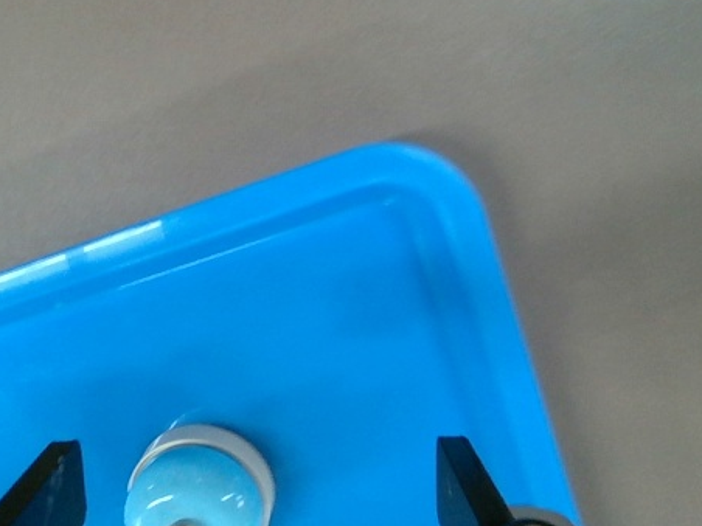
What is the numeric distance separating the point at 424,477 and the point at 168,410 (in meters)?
0.117

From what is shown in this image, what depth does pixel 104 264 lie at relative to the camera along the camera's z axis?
0.219 meters

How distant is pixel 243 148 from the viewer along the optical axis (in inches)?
9.45

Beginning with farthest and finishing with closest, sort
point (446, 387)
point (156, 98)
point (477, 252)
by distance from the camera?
point (446, 387) > point (156, 98) > point (477, 252)

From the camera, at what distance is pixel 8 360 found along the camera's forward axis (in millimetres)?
263

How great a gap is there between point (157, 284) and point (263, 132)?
0.079 m

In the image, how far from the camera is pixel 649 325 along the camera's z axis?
252 mm

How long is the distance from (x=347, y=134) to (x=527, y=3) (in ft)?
0.271

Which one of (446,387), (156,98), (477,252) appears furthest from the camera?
(446,387)

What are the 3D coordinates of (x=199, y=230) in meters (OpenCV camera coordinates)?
(-0.055, -0.012, 0.216)

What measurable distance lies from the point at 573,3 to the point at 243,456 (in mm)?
224

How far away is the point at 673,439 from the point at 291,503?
16.5cm

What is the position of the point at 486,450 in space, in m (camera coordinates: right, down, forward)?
(0.057, 0.080, 0.265)

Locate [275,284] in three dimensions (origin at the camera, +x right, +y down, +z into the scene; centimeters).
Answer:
(-3.2, 0.9, 25.1)

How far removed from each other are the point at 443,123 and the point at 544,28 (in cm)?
5.0

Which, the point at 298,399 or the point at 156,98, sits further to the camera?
the point at 298,399

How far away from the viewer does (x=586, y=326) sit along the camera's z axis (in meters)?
0.253

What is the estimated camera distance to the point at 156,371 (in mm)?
262

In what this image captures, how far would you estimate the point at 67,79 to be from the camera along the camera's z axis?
235mm

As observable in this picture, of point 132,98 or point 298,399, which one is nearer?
point 132,98

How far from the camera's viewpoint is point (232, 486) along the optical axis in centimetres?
24.8

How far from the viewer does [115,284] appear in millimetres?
252

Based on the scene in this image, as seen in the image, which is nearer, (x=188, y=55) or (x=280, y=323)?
(x=188, y=55)
